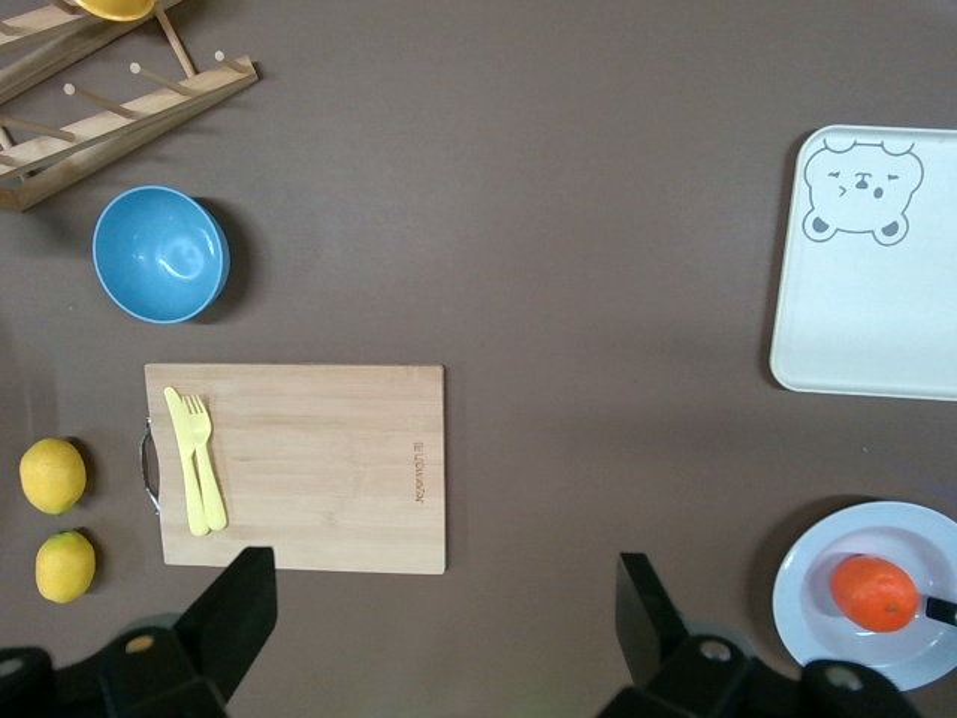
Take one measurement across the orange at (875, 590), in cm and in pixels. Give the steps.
Physical size ≈ 7.3 cm
Edge pixels: (858, 624), (889, 563)
Apparent size = √((889 − 858)² + (624 − 563)²) = 68 px
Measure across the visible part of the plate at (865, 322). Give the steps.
Physical size ≈ 27.1 cm
Edge pixels: (862, 394), (874, 127)
Apparent size = √((874 − 862)² + (394 − 127)²) = 267 px
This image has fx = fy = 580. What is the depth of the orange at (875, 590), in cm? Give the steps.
Depth = focal length × physical size ÷ apparent size = 580 × 7.3 ÷ 68 = 62.3 cm
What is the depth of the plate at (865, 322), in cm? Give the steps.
Depth = focal length × physical size ÷ apparent size = 580 × 27.1 ÷ 267 = 58.9 cm
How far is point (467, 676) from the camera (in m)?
0.69
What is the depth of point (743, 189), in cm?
58.6
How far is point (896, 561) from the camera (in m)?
0.64
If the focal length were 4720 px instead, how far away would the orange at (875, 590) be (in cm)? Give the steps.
Depth = focal length × physical size ÷ apparent size = 4720 × 7.3 ÷ 68 = 506.7 cm
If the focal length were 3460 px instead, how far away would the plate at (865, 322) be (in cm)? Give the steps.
Depth = focal length × physical size ÷ apparent size = 3460 × 27.1 ÷ 267 = 351.2 cm
